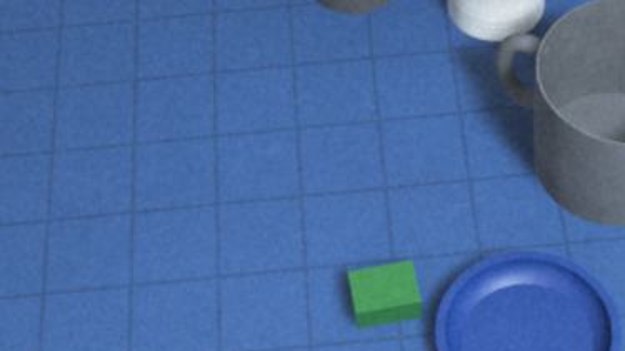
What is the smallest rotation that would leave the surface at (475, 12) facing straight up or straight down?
90°
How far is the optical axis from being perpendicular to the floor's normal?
55°
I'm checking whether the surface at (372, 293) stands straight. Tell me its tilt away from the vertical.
90°
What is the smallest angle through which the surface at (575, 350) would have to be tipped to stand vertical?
90°
